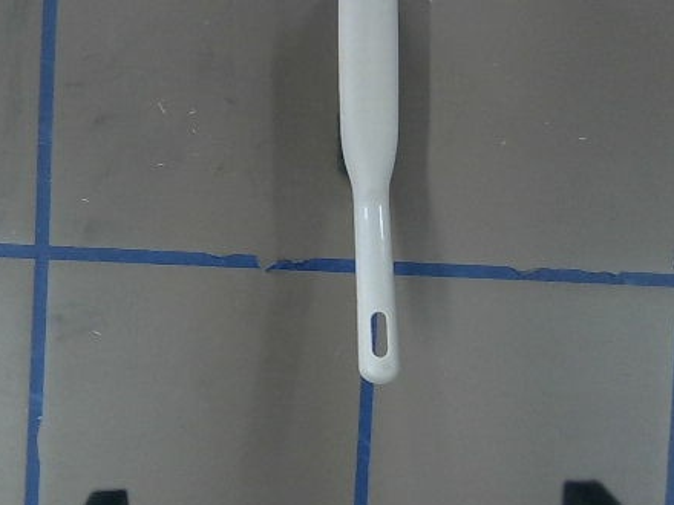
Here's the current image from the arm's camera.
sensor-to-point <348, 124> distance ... 46 cm.
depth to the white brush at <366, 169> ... 46 cm.
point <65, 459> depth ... 50 cm.
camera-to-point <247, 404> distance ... 51 cm.
